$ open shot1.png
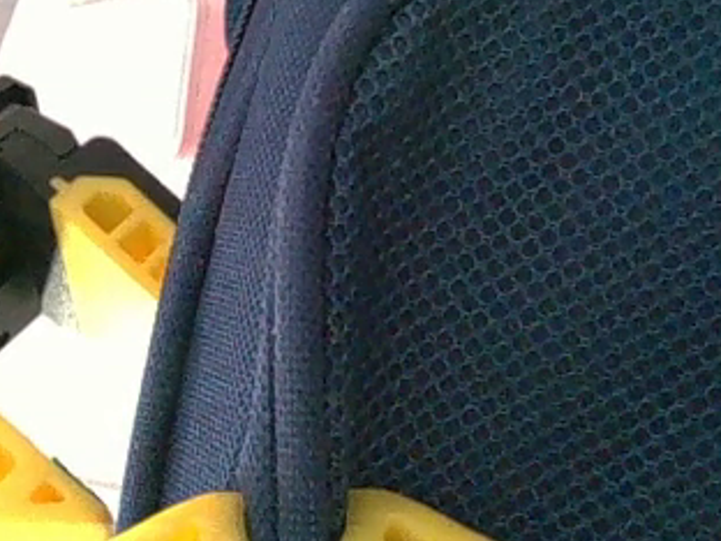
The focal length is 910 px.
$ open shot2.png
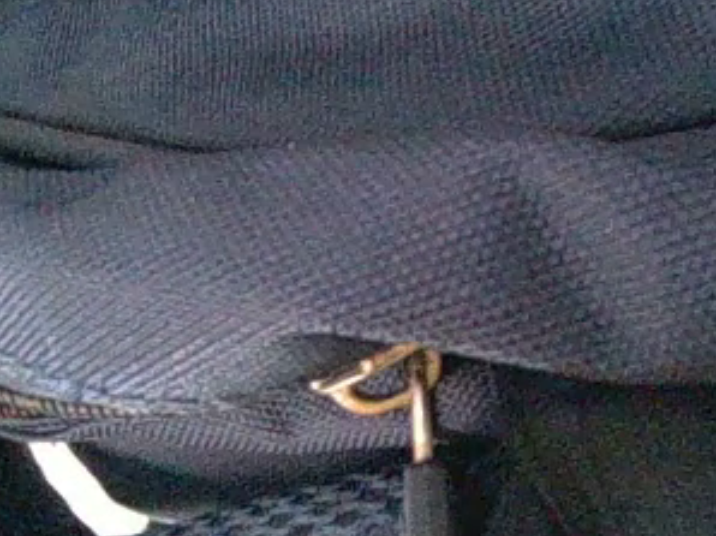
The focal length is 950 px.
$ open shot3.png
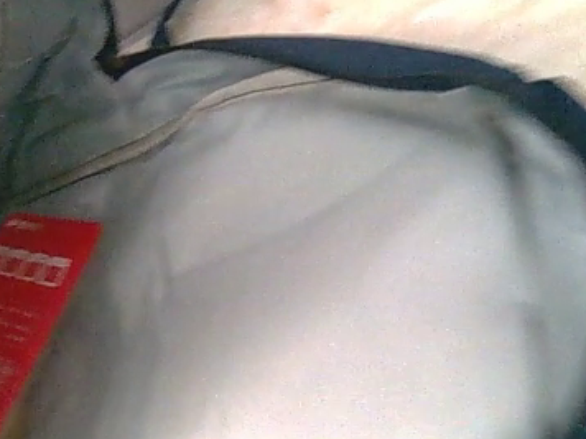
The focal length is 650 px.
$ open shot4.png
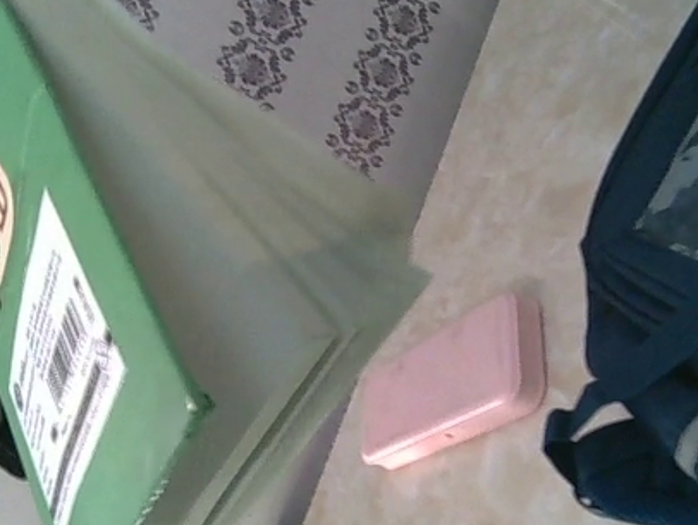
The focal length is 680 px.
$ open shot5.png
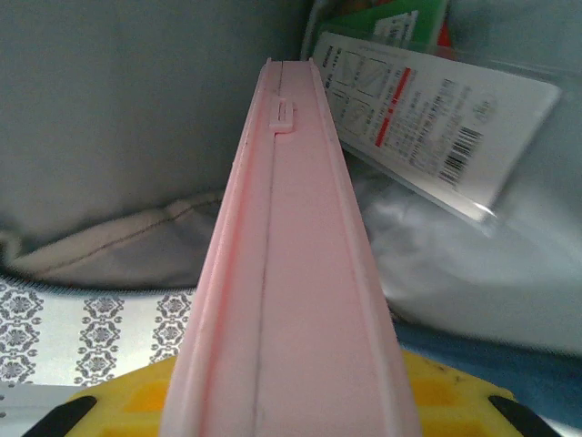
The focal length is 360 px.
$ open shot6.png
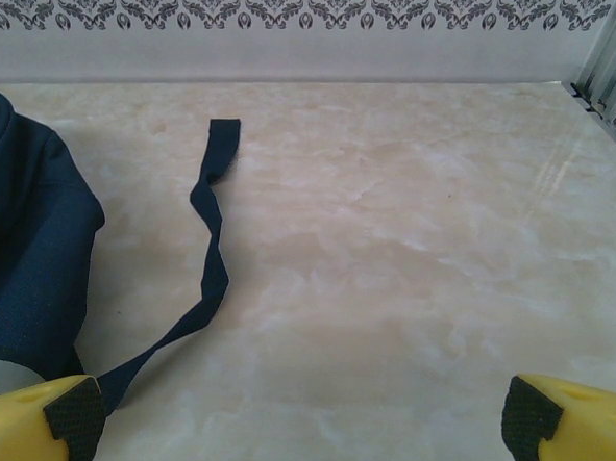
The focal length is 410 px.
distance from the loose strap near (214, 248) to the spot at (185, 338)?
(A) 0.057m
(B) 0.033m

(A) 0.057m

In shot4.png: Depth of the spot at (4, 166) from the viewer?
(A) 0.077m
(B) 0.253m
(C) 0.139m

(C) 0.139m

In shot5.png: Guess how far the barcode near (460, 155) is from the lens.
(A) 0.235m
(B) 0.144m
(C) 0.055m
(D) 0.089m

(B) 0.144m

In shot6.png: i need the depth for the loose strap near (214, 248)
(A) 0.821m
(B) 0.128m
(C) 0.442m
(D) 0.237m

(D) 0.237m

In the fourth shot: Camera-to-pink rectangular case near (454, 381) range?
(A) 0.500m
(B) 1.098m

(A) 0.500m

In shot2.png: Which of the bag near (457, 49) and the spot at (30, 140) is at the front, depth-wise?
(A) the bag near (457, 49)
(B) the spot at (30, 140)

(A) the bag near (457, 49)

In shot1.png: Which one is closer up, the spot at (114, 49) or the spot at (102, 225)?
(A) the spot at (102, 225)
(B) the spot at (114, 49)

(A) the spot at (102, 225)

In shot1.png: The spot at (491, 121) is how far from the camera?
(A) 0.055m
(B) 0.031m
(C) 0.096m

(C) 0.096m

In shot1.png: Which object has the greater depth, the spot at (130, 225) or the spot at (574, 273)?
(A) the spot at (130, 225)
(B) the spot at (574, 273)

(A) the spot at (130, 225)

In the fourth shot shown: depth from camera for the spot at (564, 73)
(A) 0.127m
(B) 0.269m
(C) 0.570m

(C) 0.570m

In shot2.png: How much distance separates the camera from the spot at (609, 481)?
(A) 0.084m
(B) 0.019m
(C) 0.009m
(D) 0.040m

(A) 0.084m

